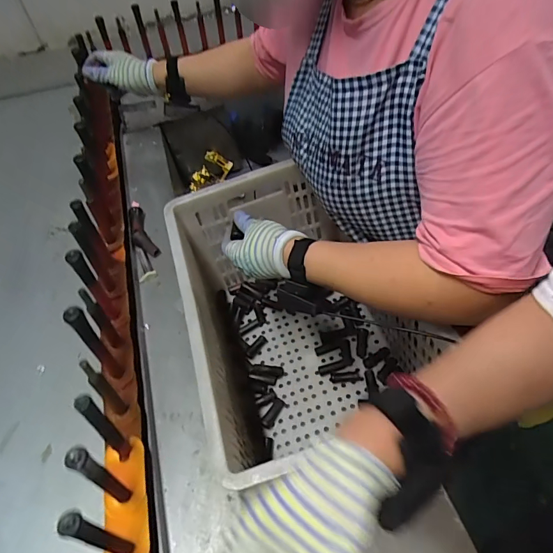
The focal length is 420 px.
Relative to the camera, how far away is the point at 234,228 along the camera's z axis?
2.011ft

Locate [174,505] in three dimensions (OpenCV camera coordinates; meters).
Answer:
(-0.118, 0.264, 0.490)

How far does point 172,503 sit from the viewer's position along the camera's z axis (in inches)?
19.34

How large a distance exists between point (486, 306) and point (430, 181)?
12.9 cm

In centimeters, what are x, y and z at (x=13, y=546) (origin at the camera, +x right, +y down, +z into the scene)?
(-29.2, 30.0, 47.1)

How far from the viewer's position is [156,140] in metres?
0.95

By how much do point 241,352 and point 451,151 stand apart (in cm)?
51.9

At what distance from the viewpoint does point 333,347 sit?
76.1cm

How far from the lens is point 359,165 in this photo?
450 millimetres

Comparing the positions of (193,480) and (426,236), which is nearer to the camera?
(426,236)

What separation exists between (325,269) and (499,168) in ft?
0.67

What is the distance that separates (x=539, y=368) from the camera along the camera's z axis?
308mm

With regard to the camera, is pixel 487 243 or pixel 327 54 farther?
pixel 327 54

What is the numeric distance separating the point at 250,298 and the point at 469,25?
60.6cm

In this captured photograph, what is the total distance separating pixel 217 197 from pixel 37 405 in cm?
40.6

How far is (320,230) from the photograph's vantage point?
0.83 metres

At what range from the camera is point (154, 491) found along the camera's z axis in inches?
19.53

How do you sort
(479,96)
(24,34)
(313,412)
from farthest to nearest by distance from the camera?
1. (24,34)
2. (313,412)
3. (479,96)

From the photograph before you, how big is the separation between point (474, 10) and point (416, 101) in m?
0.08

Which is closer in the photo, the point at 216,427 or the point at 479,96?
the point at 479,96

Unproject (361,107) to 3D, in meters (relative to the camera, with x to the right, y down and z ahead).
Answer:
(0.084, -0.167, 0.419)

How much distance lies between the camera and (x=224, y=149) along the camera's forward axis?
3.523ft

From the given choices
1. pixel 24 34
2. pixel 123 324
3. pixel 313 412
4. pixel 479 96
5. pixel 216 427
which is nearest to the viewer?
pixel 479 96
